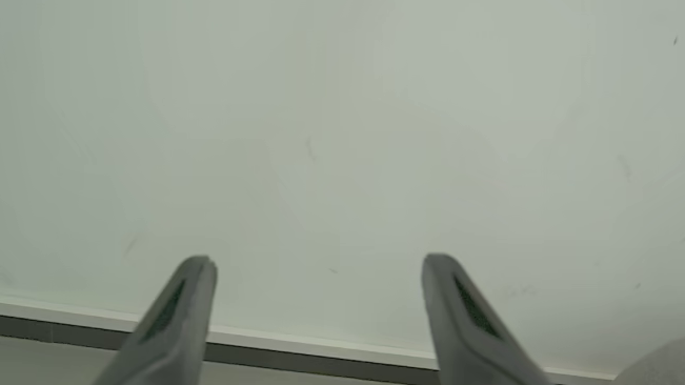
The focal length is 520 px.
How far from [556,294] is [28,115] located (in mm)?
785

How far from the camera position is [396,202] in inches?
27.86

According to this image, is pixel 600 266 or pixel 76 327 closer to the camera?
pixel 76 327

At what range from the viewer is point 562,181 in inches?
28.62

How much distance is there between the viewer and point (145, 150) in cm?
62.9

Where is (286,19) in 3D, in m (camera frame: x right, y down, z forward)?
(-0.063, -0.195, 0.590)

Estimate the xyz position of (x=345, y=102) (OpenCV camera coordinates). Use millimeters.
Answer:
(3, -109, 639)

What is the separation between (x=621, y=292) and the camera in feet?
2.731

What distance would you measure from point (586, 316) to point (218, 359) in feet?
1.964

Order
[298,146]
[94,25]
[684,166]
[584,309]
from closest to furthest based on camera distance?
[94,25] < [298,146] < [684,166] < [584,309]

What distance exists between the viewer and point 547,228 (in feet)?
2.489

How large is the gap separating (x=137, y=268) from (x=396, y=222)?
36.9cm

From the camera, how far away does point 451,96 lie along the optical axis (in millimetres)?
654

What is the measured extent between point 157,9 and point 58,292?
421 millimetres

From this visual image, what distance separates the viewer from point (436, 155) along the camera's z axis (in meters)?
0.685

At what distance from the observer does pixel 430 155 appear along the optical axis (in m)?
0.684

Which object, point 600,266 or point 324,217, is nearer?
point 324,217

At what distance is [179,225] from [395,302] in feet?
1.121

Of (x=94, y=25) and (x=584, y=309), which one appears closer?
(x=94, y=25)

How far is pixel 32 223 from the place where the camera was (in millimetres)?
648

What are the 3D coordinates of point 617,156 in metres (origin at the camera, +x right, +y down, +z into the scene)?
(0.371, -0.048, 0.720)

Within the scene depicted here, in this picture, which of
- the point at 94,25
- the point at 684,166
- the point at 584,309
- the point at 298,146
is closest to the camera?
the point at 94,25

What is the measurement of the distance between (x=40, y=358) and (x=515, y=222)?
713mm
